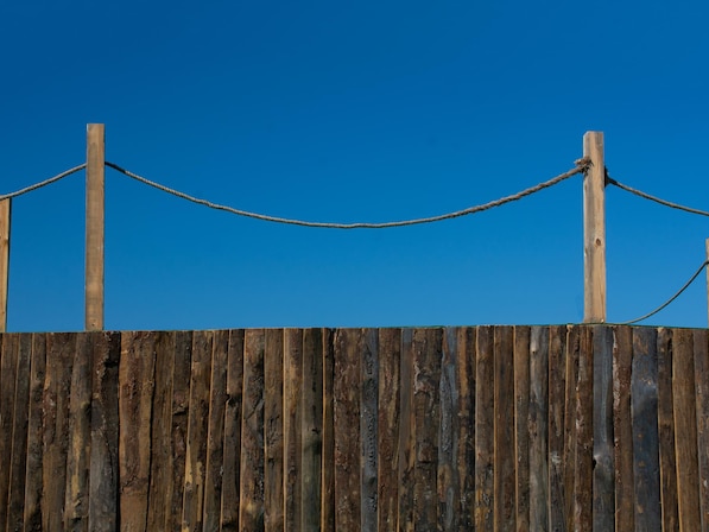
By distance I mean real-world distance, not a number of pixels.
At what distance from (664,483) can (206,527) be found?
296 centimetres

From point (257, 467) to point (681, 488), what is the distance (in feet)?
8.86

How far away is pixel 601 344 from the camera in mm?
5260

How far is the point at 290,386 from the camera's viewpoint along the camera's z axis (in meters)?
5.43

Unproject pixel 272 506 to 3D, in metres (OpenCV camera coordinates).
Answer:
(-0.53, 1.56, 5.41)

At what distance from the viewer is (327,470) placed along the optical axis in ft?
17.6

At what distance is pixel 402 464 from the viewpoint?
17.4 ft

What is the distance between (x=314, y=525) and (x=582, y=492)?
1.71 meters

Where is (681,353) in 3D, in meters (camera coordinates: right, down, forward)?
(2.07, 0.55, 5.28)

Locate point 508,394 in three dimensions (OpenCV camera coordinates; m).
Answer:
(0.98, 0.82, 5.29)

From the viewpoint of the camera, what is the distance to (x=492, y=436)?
17.3ft

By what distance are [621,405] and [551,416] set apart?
447mm

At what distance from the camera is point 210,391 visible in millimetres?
5539

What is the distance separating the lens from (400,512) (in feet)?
17.4

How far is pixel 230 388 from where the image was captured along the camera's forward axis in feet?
18.1

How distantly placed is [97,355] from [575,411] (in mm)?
3181

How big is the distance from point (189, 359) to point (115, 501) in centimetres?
108

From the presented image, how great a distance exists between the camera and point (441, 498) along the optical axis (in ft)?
17.3
